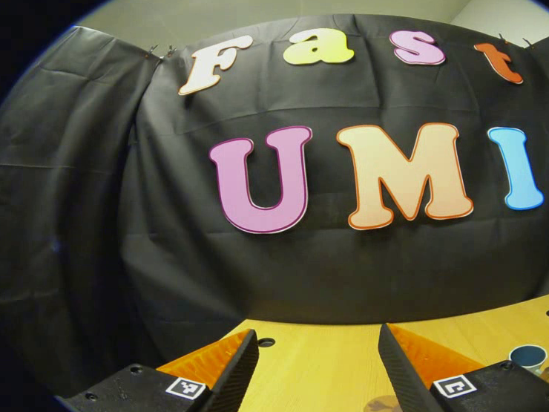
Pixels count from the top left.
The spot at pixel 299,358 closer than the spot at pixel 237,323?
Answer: yep
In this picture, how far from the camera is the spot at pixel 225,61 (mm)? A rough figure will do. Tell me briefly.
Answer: That's 750 millimetres.
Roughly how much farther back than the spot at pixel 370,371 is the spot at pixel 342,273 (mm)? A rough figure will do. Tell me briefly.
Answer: 230 millimetres.
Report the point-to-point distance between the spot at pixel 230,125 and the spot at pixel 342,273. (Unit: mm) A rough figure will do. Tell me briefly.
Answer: ~574 millimetres
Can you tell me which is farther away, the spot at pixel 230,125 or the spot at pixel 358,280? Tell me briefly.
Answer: The spot at pixel 230,125 is further.
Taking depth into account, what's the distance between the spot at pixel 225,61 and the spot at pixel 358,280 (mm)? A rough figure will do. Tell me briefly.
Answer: The distance is about 971 millimetres.
